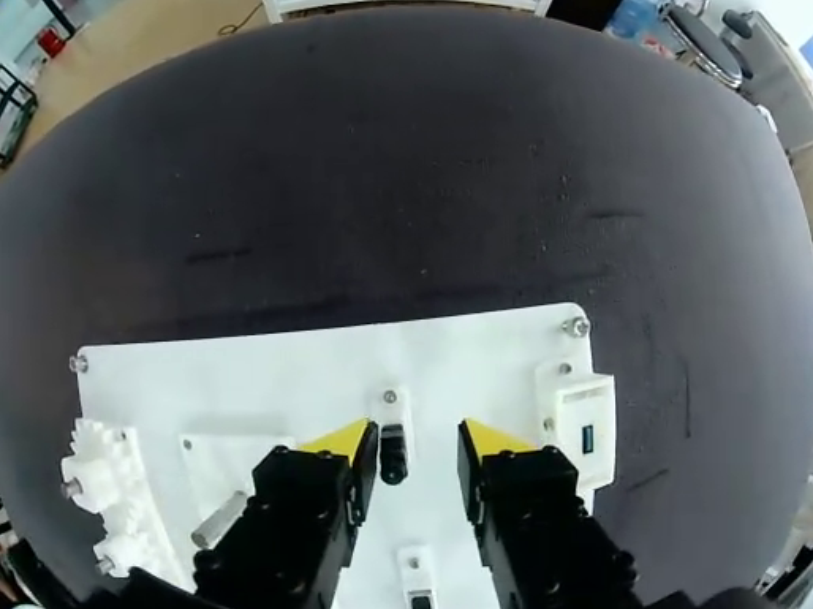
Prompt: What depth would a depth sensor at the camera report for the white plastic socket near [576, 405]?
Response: 11.9 centimeters

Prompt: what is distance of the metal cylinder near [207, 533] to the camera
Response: 7.8 centimeters

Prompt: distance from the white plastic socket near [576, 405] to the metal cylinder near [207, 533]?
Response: 14.9 centimeters

